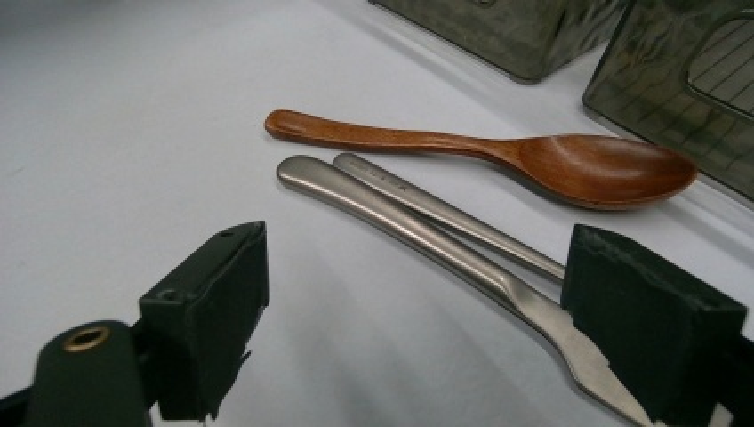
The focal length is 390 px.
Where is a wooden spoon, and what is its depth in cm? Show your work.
Position in the image: (609, 173)
Opposite edges: (268, 131), (688, 183)
Span in pixels = sqrt((688 - 268)**2 + (183 - 131)**2) = 423 px
True span ~ 17.7 cm
Distance = focal length * true span / span in pixels = 390 * 17.7 / 423 = 16.3 cm
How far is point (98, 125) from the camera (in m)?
0.195
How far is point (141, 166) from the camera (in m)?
0.177
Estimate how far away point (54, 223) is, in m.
0.157
